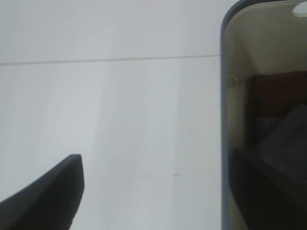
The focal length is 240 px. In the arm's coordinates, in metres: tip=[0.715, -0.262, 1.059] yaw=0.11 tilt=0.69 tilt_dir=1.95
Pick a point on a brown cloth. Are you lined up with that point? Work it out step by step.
Brown cloth: pixel (278, 93)
Spot straight below the gripper: (186, 178)
Offset right in the image ≈ 0.152 m
Offset up in the image ≈ 0.132 m
Image right, in the arm's axes = (cos(yaw), sin(yaw)) = (cos(0.11), sin(0.11)) = (0.994, 0.110)
Image up, in the arm's axes = (-sin(yaw), cos(yaw)) = (-0.110, 0.994)
Move = offset right × image right + offset up × image up = 0.152 × (0.994, 0.110) + 0.132 × (-0.110, 0.994) = (0.137, 0.148) m
New position = tip + move = (0.715, -0.262) + (0.137, 0.148) = (0.852, -0.114) m
Length of the move = √(0.137² + 0.148²) = 0.202 m
Lined up (within 0.02 m)? 0.202 ≥ 0.02, so no
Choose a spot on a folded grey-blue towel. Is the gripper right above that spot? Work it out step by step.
Folded grey-blue towel: pixel (282, 138)
Spot straight below the gripper: (186, 178)
Offset right in the image ≈ 0.146 m
Offset up in the image ≈ 0.056 m
Image right, in the arm's axes = (cos(yaw), sin(yaw)) = (cos(0.11), sin(0.11)) = (0.994, 0.110)
Image up, in the arm's axes = (-sin(yaw), cos(yaw)) = (-0.110, 0.994)
Move = offset right × image right + offset up × image up = 0.146 × (0.994, 0.110) + 0.056 × (-0.110, 0.994) = (0.139, 0.072) m
New position = tip + move = (0.715, -0.262) + (0.139, 0.072) = (0.854, -0.190) m
Length of the move = √(0.139² + 0.072²) = 0.157 m
Lined up (within 0.02 m)? 0.157 ≥ 0.02, so no
